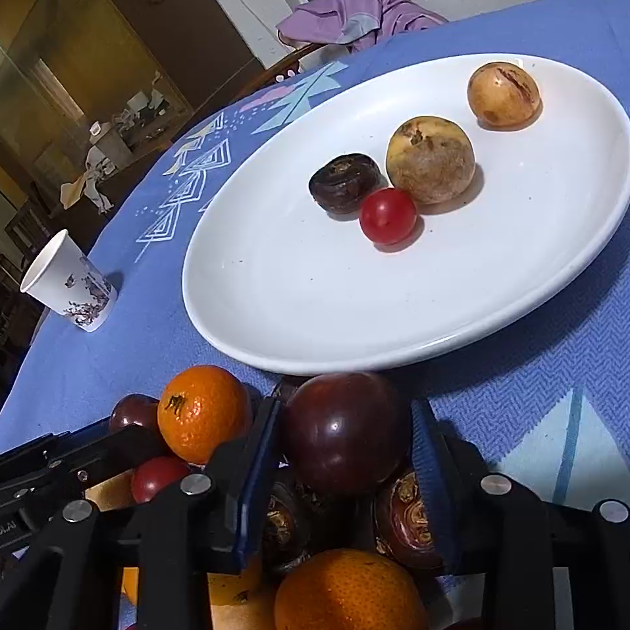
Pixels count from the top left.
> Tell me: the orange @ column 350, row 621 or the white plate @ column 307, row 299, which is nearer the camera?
the orange
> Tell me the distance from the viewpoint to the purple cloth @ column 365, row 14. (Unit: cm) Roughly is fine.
around 80 cm
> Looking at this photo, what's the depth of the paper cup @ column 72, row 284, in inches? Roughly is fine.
around 12 in
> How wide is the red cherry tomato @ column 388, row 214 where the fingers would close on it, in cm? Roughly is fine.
around 3 cm
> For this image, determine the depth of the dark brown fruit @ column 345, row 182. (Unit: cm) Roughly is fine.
around 22 cm
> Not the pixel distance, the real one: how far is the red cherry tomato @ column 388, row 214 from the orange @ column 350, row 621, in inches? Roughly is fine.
around 6 in
